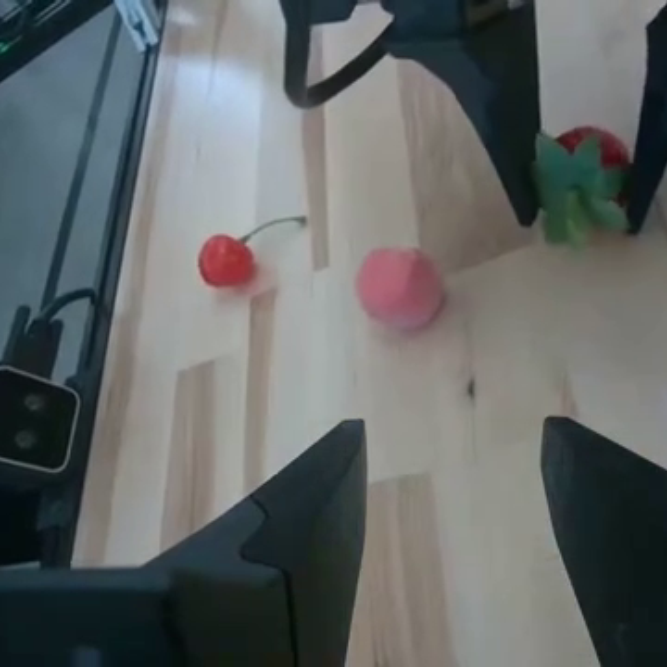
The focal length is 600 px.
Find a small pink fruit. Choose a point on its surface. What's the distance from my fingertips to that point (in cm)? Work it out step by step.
Where the fingertips would meet: at (456, 439), depth ≈ 10.9 cm
Small pink fruit: at (399, 280), depth ≈ 21.3 cm
Forward = object depth - fingertip depth = 21.3 - 10.9 = 10.4 cm
Right of the fingertips ≈ -1.0 cm
Down from the fingertips ≈ -3.8 cm
Straight-line distance = √(forward² + right² + down²) = √(10.4² + (-1.0)² + (-3.8)²) = 11.1 cm
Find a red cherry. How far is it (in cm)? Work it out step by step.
Position in the image: (225, 256)
Edges: (199, 260), (254, 260)
Size in the image = 254 - 199 = 55 px
Actual size ≈ 2.5 cm
Distance from the camera = focal length · actual size / size in the image = 600 · 2.5 / 55 = 27.3 cm
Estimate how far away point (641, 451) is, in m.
0.176
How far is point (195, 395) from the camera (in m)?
0.275
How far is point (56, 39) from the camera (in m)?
0.558
